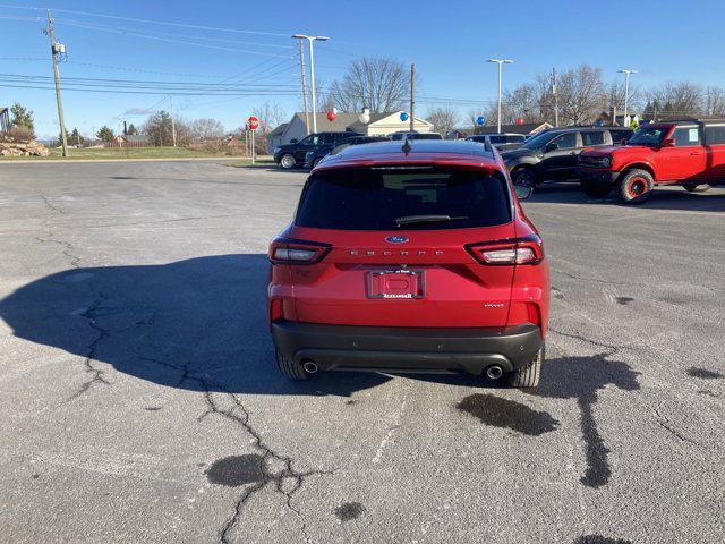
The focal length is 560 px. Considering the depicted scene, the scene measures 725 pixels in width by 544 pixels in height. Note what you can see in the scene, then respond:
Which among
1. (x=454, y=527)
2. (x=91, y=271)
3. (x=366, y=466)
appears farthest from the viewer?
(x=91, y=271)

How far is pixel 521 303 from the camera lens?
131 inches

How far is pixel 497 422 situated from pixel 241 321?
9.58ft

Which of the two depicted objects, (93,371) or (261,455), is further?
(93,371)

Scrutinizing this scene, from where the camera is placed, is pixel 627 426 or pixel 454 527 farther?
pixel 627 426

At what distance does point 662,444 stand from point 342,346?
1964 millimetres

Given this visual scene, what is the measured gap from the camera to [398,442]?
338 cm

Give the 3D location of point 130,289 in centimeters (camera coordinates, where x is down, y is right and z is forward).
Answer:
(21, -281, 677)

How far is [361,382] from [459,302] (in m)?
1.27

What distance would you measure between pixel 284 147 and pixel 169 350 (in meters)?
26.8

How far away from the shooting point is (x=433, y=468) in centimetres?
310

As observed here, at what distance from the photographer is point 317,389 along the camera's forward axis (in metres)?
4.11

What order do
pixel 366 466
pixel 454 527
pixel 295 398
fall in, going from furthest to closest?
1. pixel 295 398
2. pixel 366 466
3. pixel 454 527

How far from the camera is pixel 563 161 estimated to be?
54.7 ft

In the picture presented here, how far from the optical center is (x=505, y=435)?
3.43 m

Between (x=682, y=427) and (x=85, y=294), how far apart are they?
20.2ft

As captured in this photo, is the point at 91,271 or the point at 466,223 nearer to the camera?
the point at 466,223

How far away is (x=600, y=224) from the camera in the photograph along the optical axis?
11.2 metres

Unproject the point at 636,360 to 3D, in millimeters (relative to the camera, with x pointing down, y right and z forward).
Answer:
(715, 2200, 4484)

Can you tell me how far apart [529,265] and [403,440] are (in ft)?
4.26

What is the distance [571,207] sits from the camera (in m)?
13.8

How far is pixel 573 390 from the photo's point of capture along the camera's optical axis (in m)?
3.99

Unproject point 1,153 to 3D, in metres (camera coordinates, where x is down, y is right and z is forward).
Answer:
(-10.54, -32.13, 49.66)
